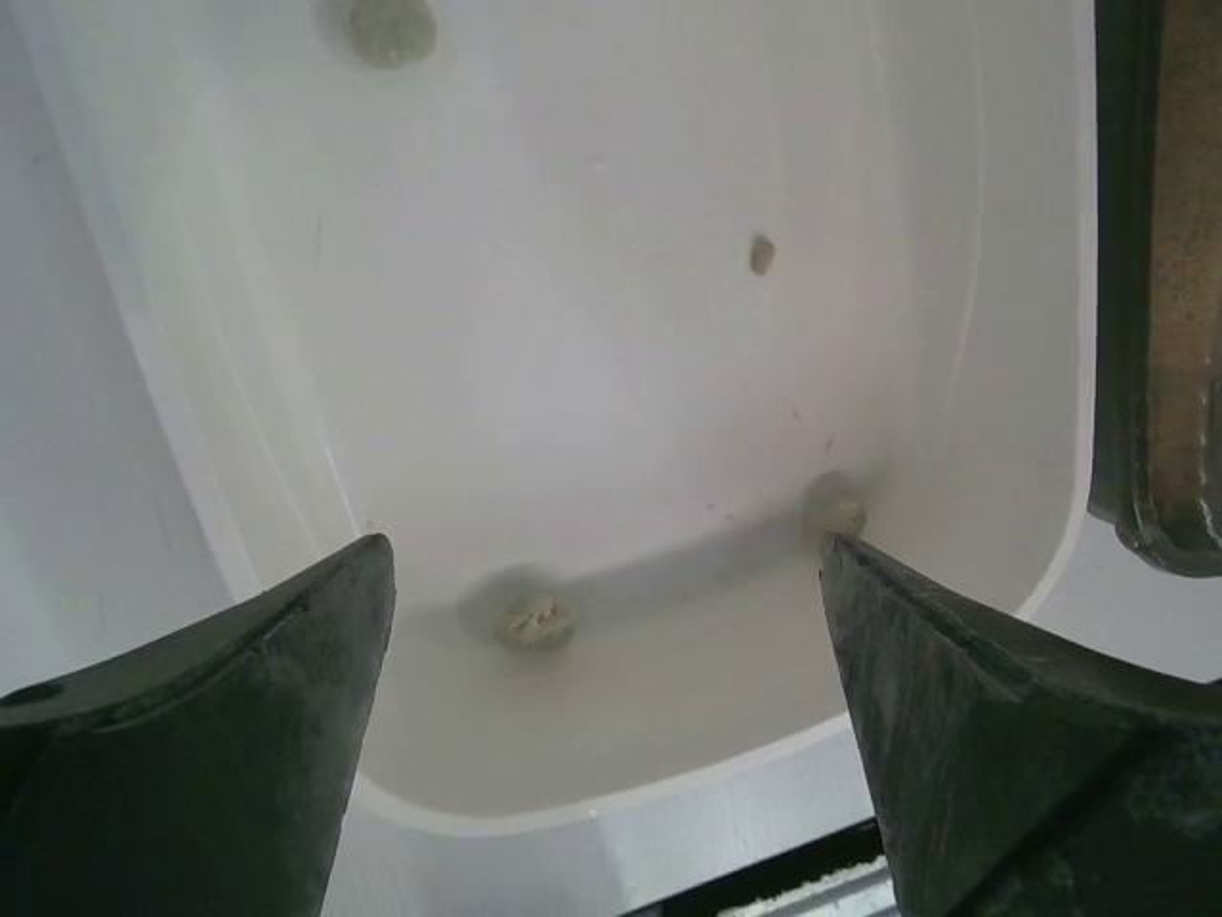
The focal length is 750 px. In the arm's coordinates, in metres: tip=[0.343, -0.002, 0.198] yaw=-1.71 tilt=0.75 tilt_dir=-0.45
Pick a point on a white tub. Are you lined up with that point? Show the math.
White tub: pixel (443, 304)
Spot straight below the gripper: (497, 436)
Offset right in the image ≈ -0.020 m
Offset up in the image ≈ 0.056 m
Image right, in the arm's axes = (cos(yaw), sin(yaw)) = (cos(-1.71), sin(-1.71)) = (-0.139, -0.990)
Image up, in the arm's axes = (-sin(yaw), cos(yaw)) = (0.990, -0.139)
Move = offset right · image right + offset up · image up = -0.020 · (-0.139, -0.990) + 0.056 · (0.990, -0.139) = (0.058, 0.012) m
New position = tip + move = (0.343, -0.002) + (0.058, 0.012) = (0.401, 0.010) m
Length of the move = √(0.058² + 0.012²) = 0.059 m
Lined up (within 0.02 m)? 0.059 ≥ 0.02, so no
